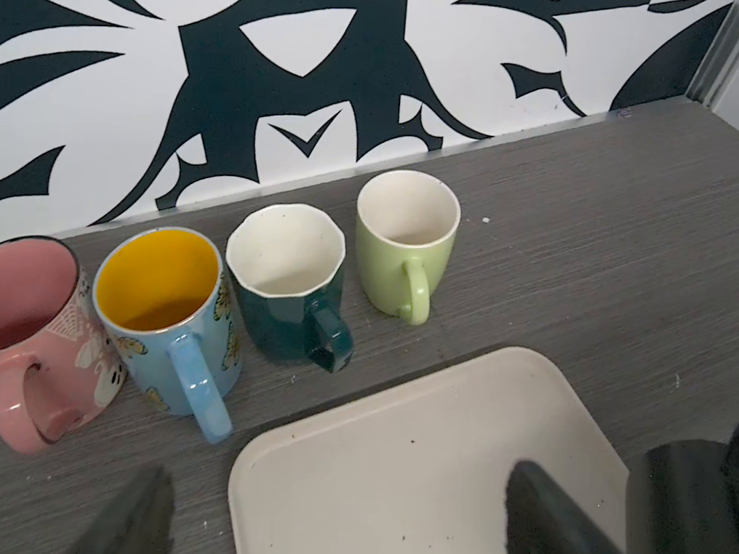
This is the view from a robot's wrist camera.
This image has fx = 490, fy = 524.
Q1. If this picture were projected onto a translucent screen, which side would the handle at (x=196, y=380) be on for someone watching from behind it: left or right? Format: JSON
A1. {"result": "right"}

Q2. With pixel x increasing to the right, is the image centre's x minus the handle's x-coordinate positive or negative? Format: JSON
A2. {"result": "positive"}

